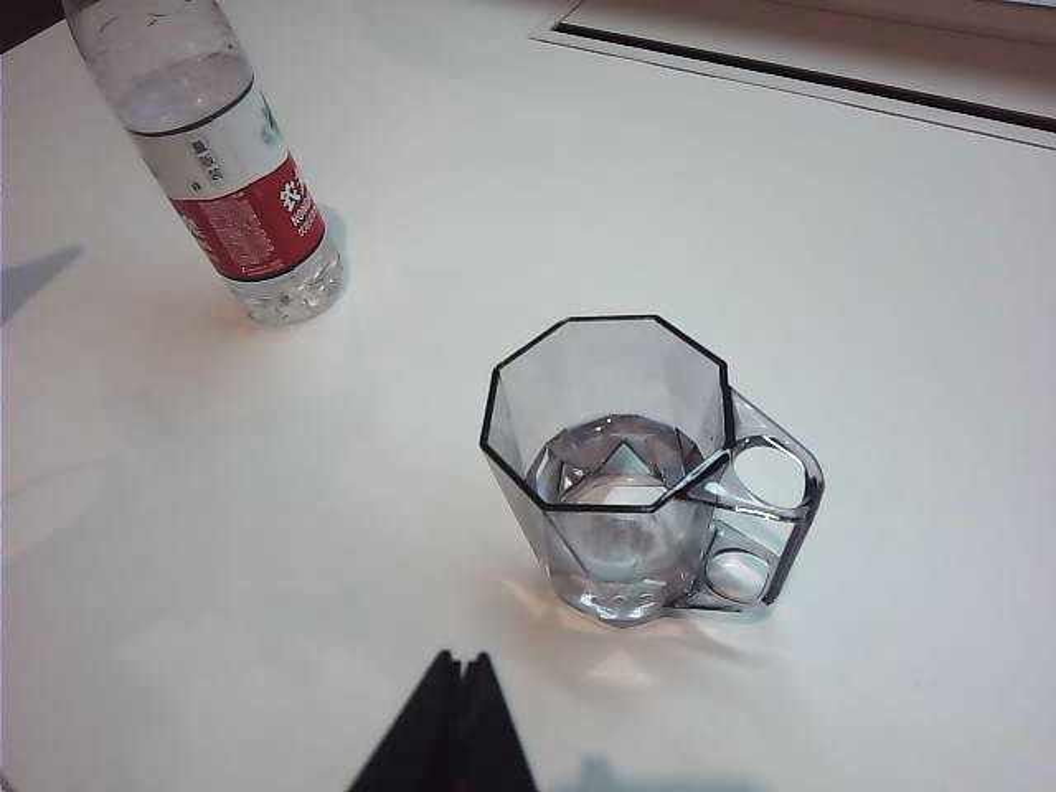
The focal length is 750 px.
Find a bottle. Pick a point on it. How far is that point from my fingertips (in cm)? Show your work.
Where the fingertips would meet: pixel (467, 685), depth: about 9.6 cm
Bottle: pixel (167, 61), depth: about 31.1 cm
Ahead = object depth - fingertip depth = 31.1 - 9.6 = 21.5 cm
Right of the fingertips: about -14.4 cm
Down from the fingertips: about -17.4 cm
Distance = sqrt(ahead^2 + right^2 + down^2) = sqrt(21.5^2 + (-14.4)^2 + (-17.4)^2) = 31.2 cm
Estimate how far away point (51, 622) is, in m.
0.331
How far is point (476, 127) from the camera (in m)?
0.530
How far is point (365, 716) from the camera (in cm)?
28.6
